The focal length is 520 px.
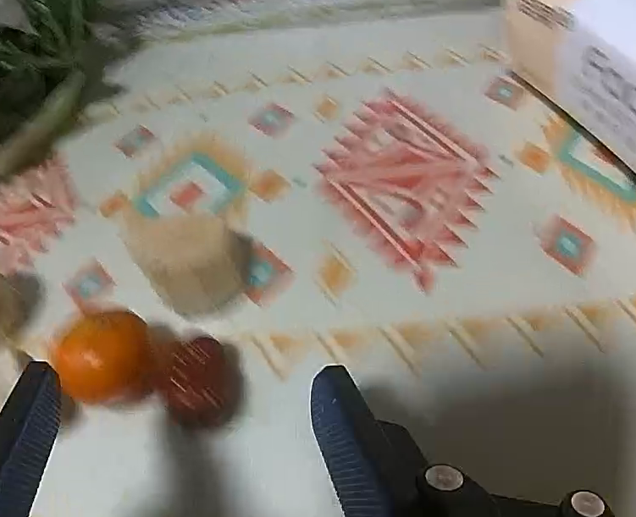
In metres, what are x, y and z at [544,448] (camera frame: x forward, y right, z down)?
(0.136, 0.069, 0.054)

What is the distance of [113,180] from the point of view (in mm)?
233

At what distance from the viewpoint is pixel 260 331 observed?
6.82 inches

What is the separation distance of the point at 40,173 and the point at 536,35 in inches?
10.08

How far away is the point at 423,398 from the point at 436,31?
206 millimetres

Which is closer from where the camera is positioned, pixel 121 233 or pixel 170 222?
pixel 170 222

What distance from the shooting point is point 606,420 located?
136 mm

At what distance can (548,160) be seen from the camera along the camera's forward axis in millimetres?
200

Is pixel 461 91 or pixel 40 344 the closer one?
pixel 40 344

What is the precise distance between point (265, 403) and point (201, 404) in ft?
0.075

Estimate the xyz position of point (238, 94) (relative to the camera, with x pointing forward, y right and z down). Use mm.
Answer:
(260, -39, -85)

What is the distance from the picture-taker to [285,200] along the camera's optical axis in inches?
8.19

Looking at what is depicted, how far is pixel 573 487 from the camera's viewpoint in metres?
0.127

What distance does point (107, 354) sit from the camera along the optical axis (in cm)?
14.5

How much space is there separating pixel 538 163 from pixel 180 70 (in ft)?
0.671

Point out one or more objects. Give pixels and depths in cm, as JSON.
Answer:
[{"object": "smooth red fruit", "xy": [202, 380], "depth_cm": 14.5}]

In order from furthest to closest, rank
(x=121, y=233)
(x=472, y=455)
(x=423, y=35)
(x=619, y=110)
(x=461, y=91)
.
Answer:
(x=423, y=35), (x=461, y=91), (x=121, y=233), (x=619, y=110), (x=472, y=455)

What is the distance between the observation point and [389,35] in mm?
273
